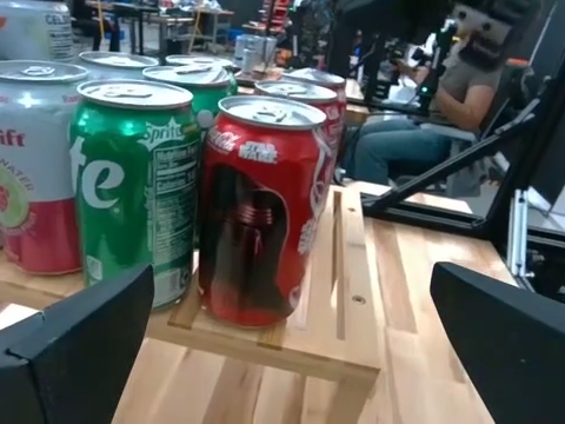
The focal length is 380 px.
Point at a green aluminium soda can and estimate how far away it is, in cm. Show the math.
Location: (134, 131)
Edges: (75, 194), (195, 194)
Apparent size = 195 - 75 = 120 px
Real size ≈ 5.8 cm
Depth = focal length · real size / apparent size = 380 · 5.8 / 120 = 18.4 cm
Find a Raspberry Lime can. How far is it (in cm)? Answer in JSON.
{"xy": [25, 99], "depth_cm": 18.9}
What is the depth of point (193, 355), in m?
0.412
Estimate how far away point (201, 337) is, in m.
0.224
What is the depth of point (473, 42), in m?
0.282
